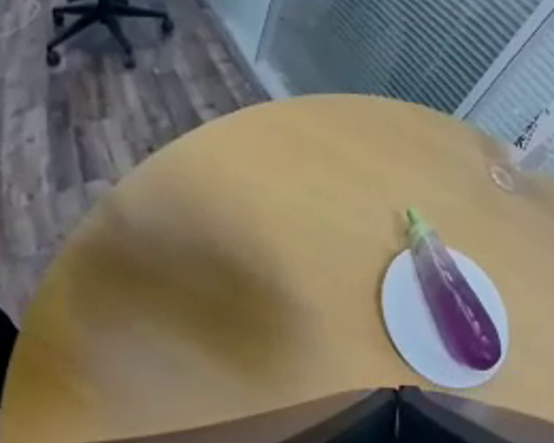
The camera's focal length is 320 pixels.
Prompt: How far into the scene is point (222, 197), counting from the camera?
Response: approx. 32.3 centimeters

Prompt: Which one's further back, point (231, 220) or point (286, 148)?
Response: point (286, 148)

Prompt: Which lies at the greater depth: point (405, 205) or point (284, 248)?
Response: point (405, 205)

